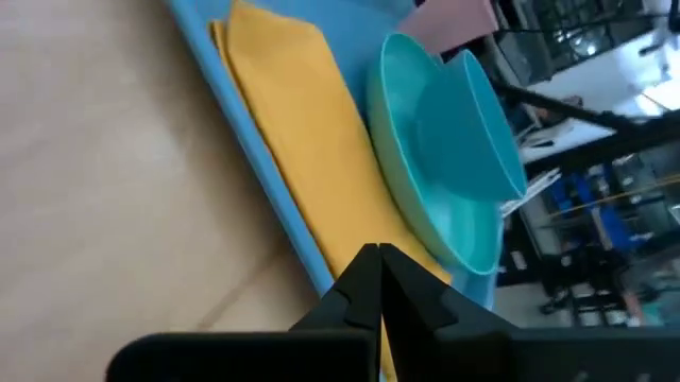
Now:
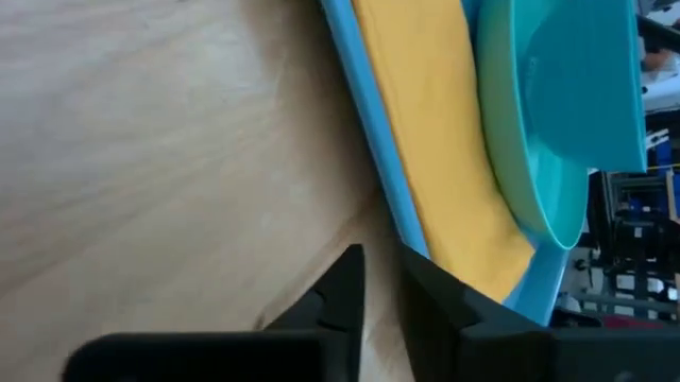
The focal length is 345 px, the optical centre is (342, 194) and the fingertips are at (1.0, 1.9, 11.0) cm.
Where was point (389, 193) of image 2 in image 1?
[290, 232]
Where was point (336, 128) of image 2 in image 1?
[243, 186]
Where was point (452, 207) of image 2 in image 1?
[359, 239]
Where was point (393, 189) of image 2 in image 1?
[293, 227]
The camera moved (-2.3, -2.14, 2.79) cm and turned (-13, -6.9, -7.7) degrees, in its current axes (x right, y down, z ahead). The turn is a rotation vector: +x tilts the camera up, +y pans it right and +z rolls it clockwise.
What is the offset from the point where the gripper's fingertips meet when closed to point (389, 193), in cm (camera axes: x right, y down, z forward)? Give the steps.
In image 1: (290, 232)
Lens distortion: small
Corrected for the turn = (290, 232) rotated by (13, 6.9, 7.7) degrees = (333, 149)
Shift in x = 333 - 389 = -56 px
Pixels from centre = 333 - 342 = -9 px
Depth = (focal length × move right - pixels from centre × move ahead) / shift = (345 × (-2.3) - (-9) × 2.79) / (-56) = (-793.5 - (-25.11)) / (-56) = -768.39 / (-56) = 13.7 cm
Right of the camera = (x - centre x) × depth / focal length = (389 - 342) × 13.7 / 345 = 1.9 cm
Down from the camera = (y - centre y) × depth / focal length = (193 - 194) × 13.7 / 345 = 0.0 cm
From the fingertips = (right, down, depth) - fingertips = (1.9, 0.0, 13.7) - (1.0, 1.9, 11.0) = (0.9, -1.9, 2.7) cm
Between the fingers? no
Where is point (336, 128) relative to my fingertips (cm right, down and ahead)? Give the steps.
In image 1: (243, 186)
Lens distortion: small
Corrected for the turn = (243, 186) rotated by (13, 6.9, 7.7) degrees = (291, 97)
Shift in x = 291 - 336 = -45 px
Pixels from centre = 291 - 342 = -51 px
Depth = (focal length × move right - pixels from centre × move ahead) / shift = (345 × (-2.3) - (-51) × 2.79) / (-45) = (-793.5 - (-142.29)) / (-45) = -651.21 / (-45) = 14.5 cm
Right of the camera = (x - centre x) × depth / focal length = (336 - 342) × 14.5 / 345 = -0.3 cm
Down from the camera = (y - centre y) × depth / focal length = (128 - 194) × 14.5 / 345 = -2.8 cm
From the fingertips = (right, down, depth) - fingertips = (-0.3, -2.8, 14.5) - (1.0, 1.9, 11.0) = (-1.3, -4.7, 3.5) cm
Between the fingers? no
